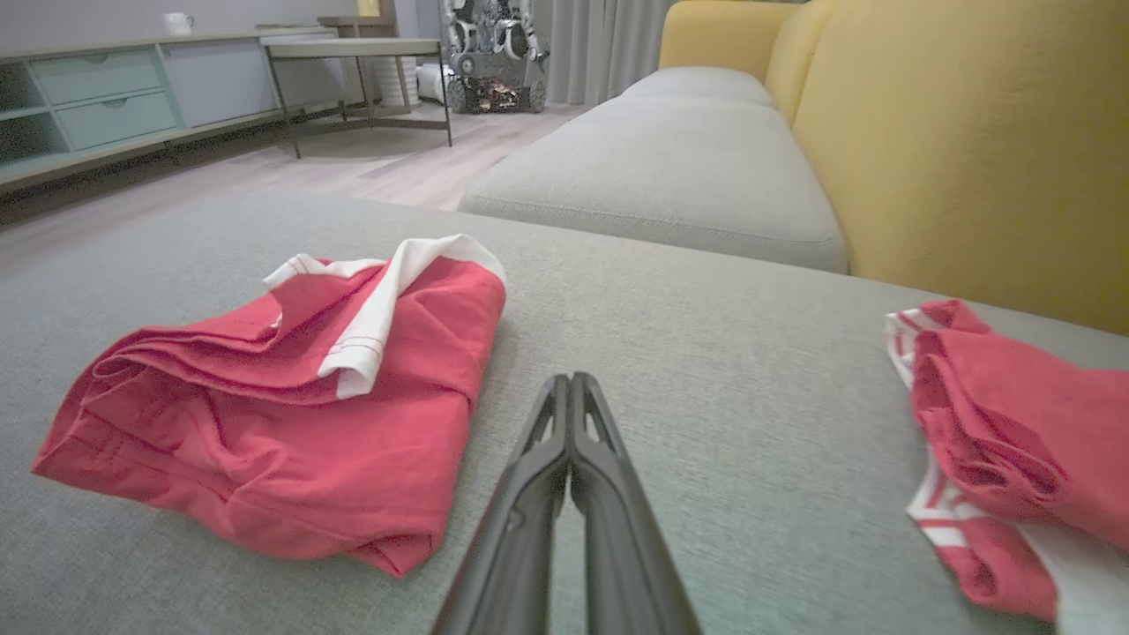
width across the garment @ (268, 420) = 5 inches.
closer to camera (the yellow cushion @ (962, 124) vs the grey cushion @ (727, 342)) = The grey cushion.
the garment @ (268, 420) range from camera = 7 inches.
